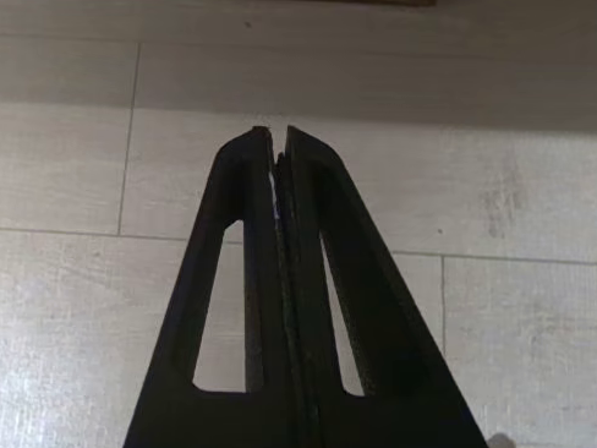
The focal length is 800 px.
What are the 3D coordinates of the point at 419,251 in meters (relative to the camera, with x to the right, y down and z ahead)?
(0.104, 0.023, 0.718)

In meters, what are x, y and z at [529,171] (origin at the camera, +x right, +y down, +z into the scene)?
(0.207, -0.048, 0.747)

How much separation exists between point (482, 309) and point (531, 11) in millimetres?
298

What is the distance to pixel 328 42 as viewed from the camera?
767 mm

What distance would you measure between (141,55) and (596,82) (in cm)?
42.9

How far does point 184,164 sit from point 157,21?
15.1cm

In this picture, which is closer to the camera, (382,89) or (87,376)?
(87,376)

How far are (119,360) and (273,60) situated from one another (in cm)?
31.3

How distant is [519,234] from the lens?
2.397 feet

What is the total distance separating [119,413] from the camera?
656mm

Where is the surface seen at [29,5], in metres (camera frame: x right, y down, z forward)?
(-0.264, -0.216, 0.753)

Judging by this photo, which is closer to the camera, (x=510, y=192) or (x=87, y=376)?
(x=87, y=376)

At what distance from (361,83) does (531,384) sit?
0.997ft

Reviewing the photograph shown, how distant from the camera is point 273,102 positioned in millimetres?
745

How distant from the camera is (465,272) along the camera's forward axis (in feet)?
2.351

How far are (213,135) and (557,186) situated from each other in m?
0.313

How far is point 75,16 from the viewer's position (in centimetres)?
75.4

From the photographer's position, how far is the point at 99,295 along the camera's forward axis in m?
0.683

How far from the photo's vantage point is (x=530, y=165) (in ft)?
2.457

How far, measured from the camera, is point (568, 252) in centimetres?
72.9
